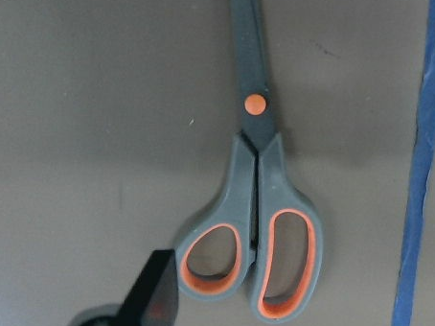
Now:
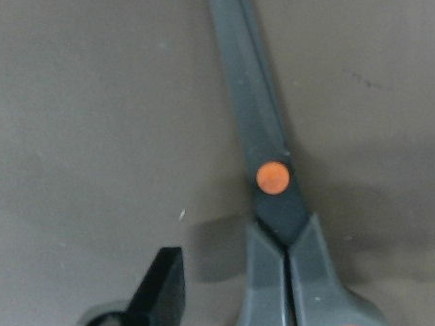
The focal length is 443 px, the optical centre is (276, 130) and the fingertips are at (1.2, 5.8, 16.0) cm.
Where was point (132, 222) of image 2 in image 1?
[157, 122]
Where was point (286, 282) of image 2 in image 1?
[254, 174]
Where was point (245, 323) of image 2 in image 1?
[224, 198]
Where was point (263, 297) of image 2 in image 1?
[238, 183]
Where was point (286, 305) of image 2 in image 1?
[253, 189]
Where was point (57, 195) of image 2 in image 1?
[109, 96]
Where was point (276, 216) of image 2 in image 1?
[254, 130]
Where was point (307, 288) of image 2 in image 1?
[268, 180]
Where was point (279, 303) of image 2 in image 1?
[248, 187]
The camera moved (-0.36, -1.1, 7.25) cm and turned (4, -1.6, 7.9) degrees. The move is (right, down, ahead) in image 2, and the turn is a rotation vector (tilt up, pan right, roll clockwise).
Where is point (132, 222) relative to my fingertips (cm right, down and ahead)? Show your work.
Match in image 1: (157, 122)
Lens distortion: small
With the camera's turn undone = (157, 122) rotated by (-4, 1.6, -7.9) degrees = (172, 168)
Shift in y = 168 − 222 = -54 px
Pixels from centre = 168 − 130 = 38 px
Depth = (focal length × move down − pixels from centre × move ahead) ÷ shift = (443 × (-1.1) − 38 × 7.25) ÷ (-54) = (-487.3 − 275.5) ÷ (-54) = -762.8 ÷ (-54) = 14.1 cm
Right of the camera = (x − centre x) × depth ÷ focal length = (132 − 276) × 14.1 ÷ 443 = -4.6 cm
Down from the camera = (y − centre y) × depth ÷ focal length = (222 − 130) × 14.1 ÷ 443 = 2.9 cm
Offset = (right, down, depth) − fingertips = (-4.6, 2.9, 14.1) − (1.2, 5.8, 16.0) = (-5.8, -2.9, -1.9) cm
Between the fingers? no
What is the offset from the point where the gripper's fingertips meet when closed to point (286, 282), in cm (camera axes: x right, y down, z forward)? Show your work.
Match in image 1: (254, 174)
Lens distortion: small
With the camera's turn undone = (254, 174) rotated by (-4, 1.6, -7.9) degrees = (275, 207)
Shift in y = 207 − 282 = -75 px
Pixels from centre = 207 − 130 = 77 px
Depth = (focal length × move down − pixels from centre × move ahead) ÷ shift = (443 × (-1.1) − 77 × 7.25) ÷ (-75) = (-487.3 − 558.25) ÷ (-75) = -1045.55 ÷ (-75) = 13.9 cm
Right of the camera = (x − centre x) × depth ÷ focal length = (286 − 276) × 13.9 ÷ 443 = 0.3 cm
Down from the camera = (y − centre y) × depth ÷ focal length = (282 − 130) × 13.9 ÷ 443 = 4.8 cm
Offset = (right, down, depth) − fingertips = (0.3, 4.8, 13.9) − (1.2, 5.8, 16.0) = (-0.9, -1.0, -2.1) cm
Between the fingers? maybe
